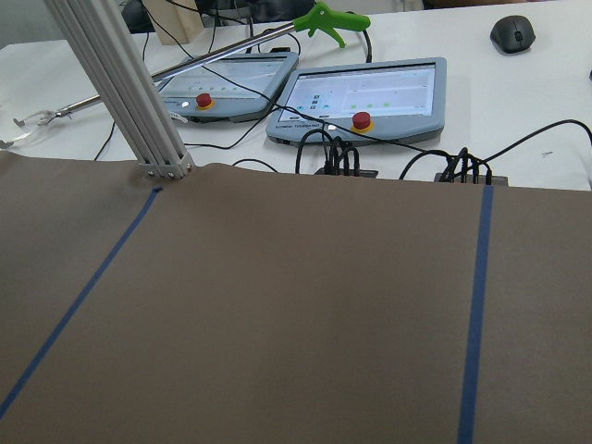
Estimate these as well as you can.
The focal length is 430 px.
<question>What distance is the spot at 363,140 from the camera at? Round it. Write numbers in words.</question>
<answer>Sixty-seven centimetres.</answer>
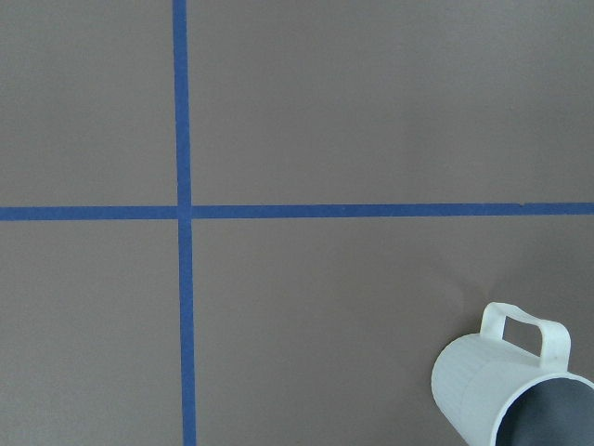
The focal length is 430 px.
<question>What distance is the spot at 7,64 from the camera at? Round it. Write numbers in words.</question>
<answer>Thirty-one centimetres.</answer>
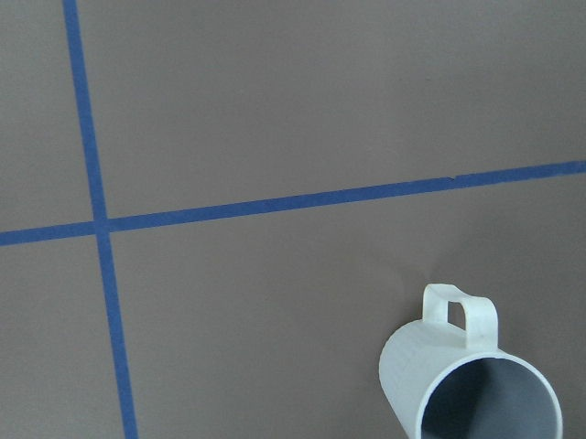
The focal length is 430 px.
<question>What distance is the spot at 12,272 from the camera at? Round it. Write numbers in words.</question>
<answer>Thirty-one centimetres.</answer>
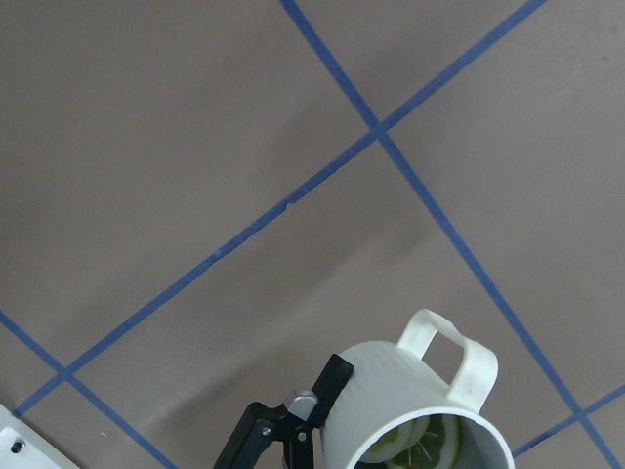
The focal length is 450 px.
<question>What distance is the spot at 8,35 from the camera at? Round it. Write numbers in words.</question>
<answer>Thirty-seven centimetres.</answer>
